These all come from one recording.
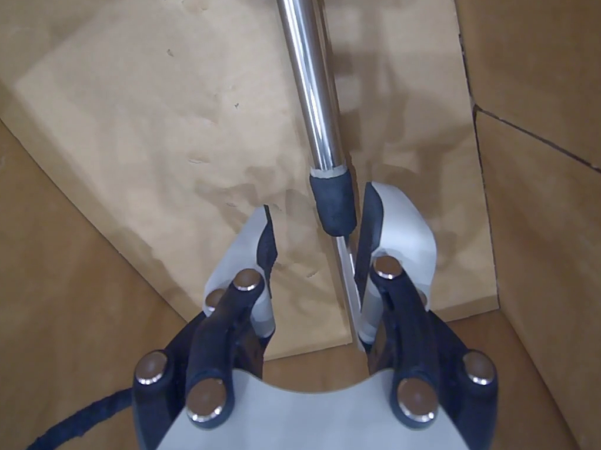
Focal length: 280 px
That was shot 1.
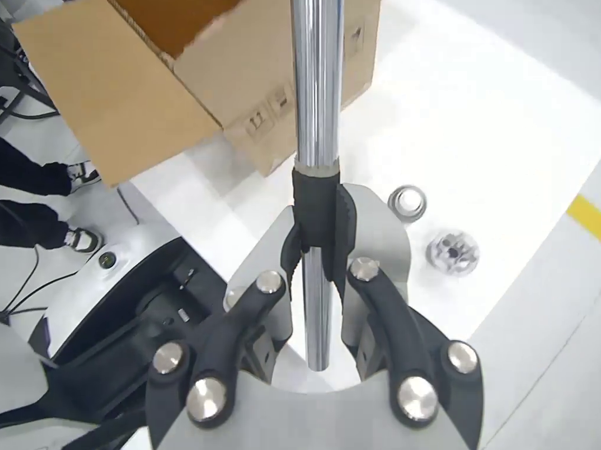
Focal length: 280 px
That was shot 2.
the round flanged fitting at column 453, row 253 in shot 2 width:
0.058 meters
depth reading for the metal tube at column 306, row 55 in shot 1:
0.109 meters
